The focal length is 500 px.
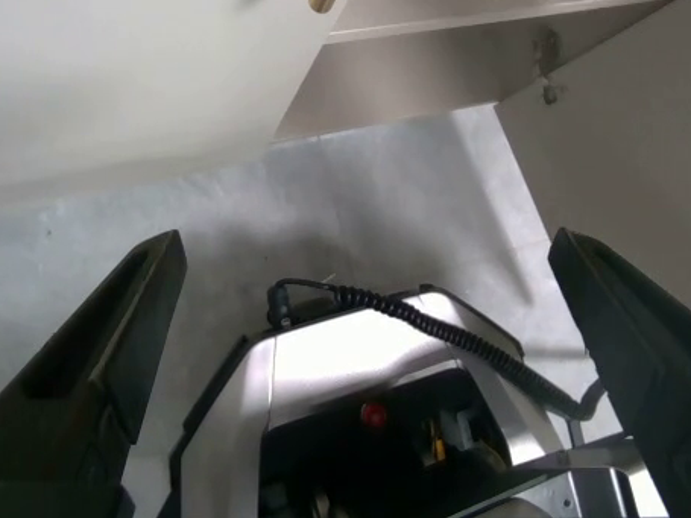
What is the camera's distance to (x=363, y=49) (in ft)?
2.249

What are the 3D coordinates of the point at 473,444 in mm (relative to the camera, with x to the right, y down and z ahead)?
(158, 229, 608)

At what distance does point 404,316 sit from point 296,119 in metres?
0.299

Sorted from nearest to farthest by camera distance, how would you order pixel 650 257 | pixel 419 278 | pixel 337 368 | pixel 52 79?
pixel 52 79
pixel 337 368
pixel 650 257
pixel 419 278

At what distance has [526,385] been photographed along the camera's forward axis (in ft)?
2.053

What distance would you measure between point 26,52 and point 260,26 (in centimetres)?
11.6

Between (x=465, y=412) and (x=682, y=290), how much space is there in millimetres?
311

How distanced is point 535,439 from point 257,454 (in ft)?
1.134

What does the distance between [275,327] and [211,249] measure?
0.236 metres

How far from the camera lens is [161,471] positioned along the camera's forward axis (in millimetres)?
708

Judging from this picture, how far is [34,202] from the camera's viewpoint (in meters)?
0.517

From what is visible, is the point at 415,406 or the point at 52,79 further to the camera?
the point at 415,406

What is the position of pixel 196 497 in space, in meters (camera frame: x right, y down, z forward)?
(-0.160, 0.256, 0.518)

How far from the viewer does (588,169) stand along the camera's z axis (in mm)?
664

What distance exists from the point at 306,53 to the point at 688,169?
46.0 centimetres

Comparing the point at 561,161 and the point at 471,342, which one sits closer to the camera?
the point at 471,342

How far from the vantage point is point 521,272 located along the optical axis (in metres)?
0.905

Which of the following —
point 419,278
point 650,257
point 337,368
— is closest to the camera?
point 337,368

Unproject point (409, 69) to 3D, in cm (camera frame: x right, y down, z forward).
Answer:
(9.1, -27.1, 71.0)

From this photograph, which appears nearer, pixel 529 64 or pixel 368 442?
pixel 368 442

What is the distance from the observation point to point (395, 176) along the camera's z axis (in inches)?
32.93

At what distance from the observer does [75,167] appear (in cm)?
43.5

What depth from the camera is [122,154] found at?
0.439 meters
